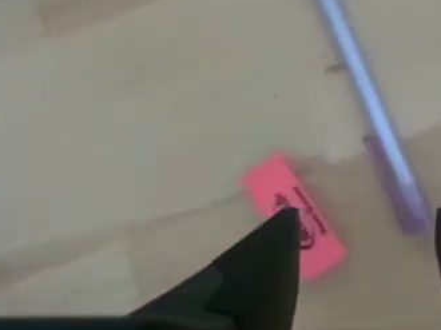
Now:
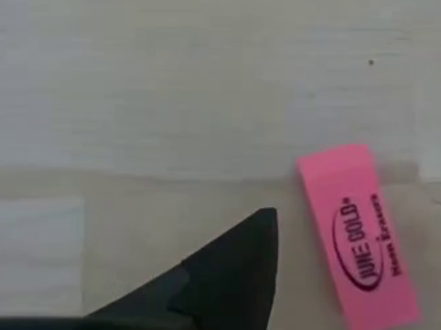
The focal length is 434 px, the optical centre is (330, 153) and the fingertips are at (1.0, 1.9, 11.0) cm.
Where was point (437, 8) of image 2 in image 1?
[308, 39]
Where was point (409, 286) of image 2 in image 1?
[335, 239]
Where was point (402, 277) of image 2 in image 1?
[328, 234]
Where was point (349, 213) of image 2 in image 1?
[282, 203]
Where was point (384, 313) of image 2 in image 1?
[322, 262]
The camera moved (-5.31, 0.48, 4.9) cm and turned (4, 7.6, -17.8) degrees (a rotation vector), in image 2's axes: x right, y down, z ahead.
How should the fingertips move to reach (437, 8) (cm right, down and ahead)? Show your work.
Same point in image 1: (308, 39)
Lens distortion: small
Corrected for the turn = (308, 39) rotated by (-4, -7.6, 17.8) degrees = (283, 59)
Disparity in x = 283 - 437 = -154 px
Pixels from centre = 283 - 330 = -47 px
Depth = (focal length · move right - pixels from centre · move ahead) / disparity = (434 · (-5.31) - (-47) · 4.9) / (-154) = (-2304.54 - (-230.3)) / (-154) = -2074.24 / (-154) = 13.5 cm
Right of the camera = (x - centre x) · depth / focal length = (437 - 330) · 13.5 / 434 = 3.3 cm
Down from the camera = (y - centre y) · depth / focal length = (8 - 153) · 13.5 / 434 = -4.5 cm
From the fingertips = (right, down, depth) - fingertips = (3.3, -4.5, 13.5) - (1.0, 1.9, 11.0) = (2.3, -6.4, 2.5) cm
Between the fingers? no
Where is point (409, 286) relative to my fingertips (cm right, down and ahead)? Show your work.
Same point in image 1: (335, 239)
Lens distortion: small
Corrected for the turn = (335, 239) rotated by (-4, -7.6, 17.8) degrees = (246, 260)
Disparity in x = 246 - 409 = -163 px
Pixels from centre = 246 - 330 = -84 px
Depth = (focal length · move right - pixels from centre · move ahead) / disparity = (434 · (-5.31) - (-84) · 4.9) / (-163) = (-2304.54 - (-411.6)) / (-163) = -1892.94 / (-163) = 11.6 cm
Right of the camera = (x - centre x) · depth / focal length = (409 - 330) · 11.6 / 434 = 2.1 cm
Down from the camera = (y - centre y) · depth / focal length = (286 - 153) · 11.6 / 434 = 3.6 cm
From the fingertips = (right, down, depth) - fingertips = (2.1, 3.6, 11.6) - (1.0, 1.9, 11.0) = (1.1, 1.7, 0.6) cm
Between the fingers? maybe
